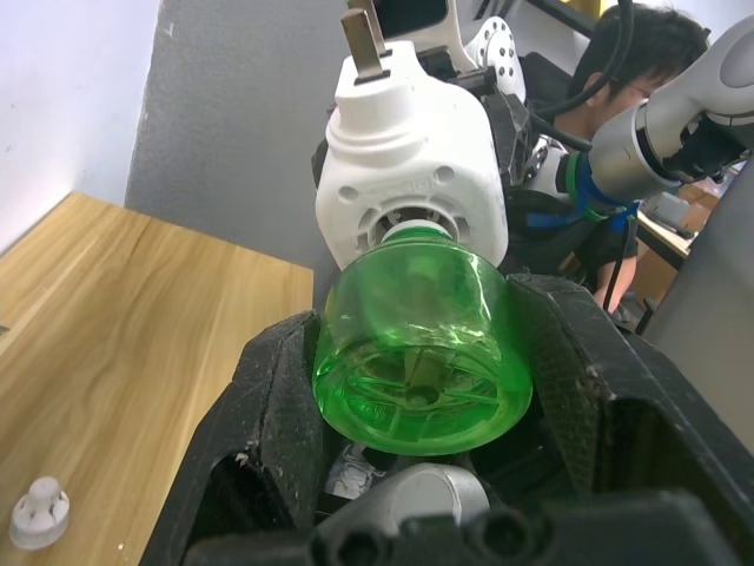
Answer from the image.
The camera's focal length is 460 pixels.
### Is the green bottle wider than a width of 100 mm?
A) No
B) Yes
A

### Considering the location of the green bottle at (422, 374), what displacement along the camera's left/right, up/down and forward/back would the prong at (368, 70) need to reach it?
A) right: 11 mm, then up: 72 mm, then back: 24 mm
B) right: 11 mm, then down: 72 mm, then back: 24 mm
B

